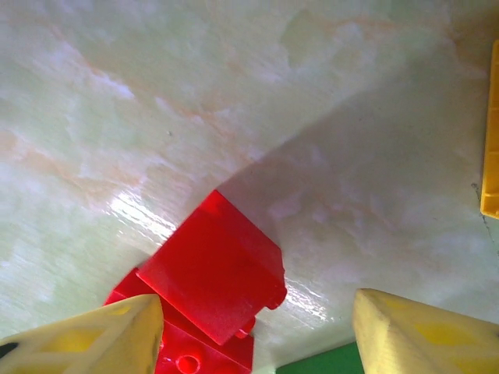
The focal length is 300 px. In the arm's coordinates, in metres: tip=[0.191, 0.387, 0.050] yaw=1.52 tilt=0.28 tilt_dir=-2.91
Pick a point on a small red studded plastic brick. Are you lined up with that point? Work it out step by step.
Small red studded plastic brick: pixel (217, 270)
Going straight down, the gripper lands at: (259, 290)
Error right in the picture ≈ -0.013 m
Error up in the picture ≈ 0.007 m
Picture right, in the arm's axes = (cos(yaw), sin(yaw)) = (cos(1.52), sin(1.52)) = (0.051, 0.999)
Picture up, in the arm's axes = (-sin(yaw), cos(yaw)) = (-0.999, 0.051)
Move = error right × picture right + error up × picture up = -0.013 × (0.051, 0.999) + 0.007 × (-0.999, 0.051) = (-0.008, -0.013) m
Goal = tip + move = (0.191, 0.387) + (-0.008, -0.013) = (0.183, 0.374) m
Length of the move = √((-0.008)² + (-0.013)²) = 0.015 m
Lined up (within 0.02 m)? 0.015 < 0.02, so yes
